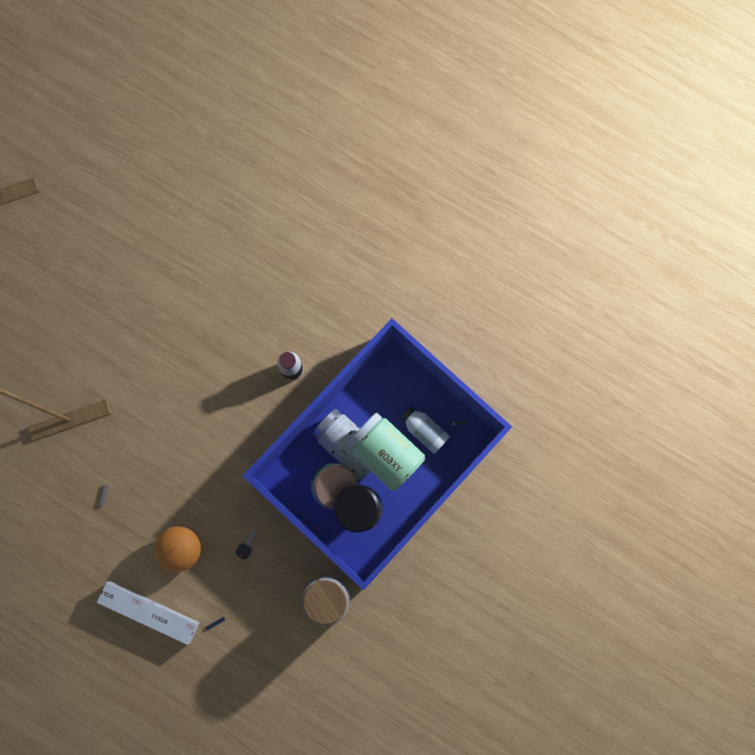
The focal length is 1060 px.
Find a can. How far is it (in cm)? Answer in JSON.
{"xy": [358, 508], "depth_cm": 191.5}
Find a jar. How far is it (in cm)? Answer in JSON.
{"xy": [337, 439], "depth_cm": 197.8}
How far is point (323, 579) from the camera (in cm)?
188.2
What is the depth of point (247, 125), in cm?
215.5
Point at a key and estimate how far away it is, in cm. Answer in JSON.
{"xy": [245, 547], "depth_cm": 201.5}
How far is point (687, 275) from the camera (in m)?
2.108
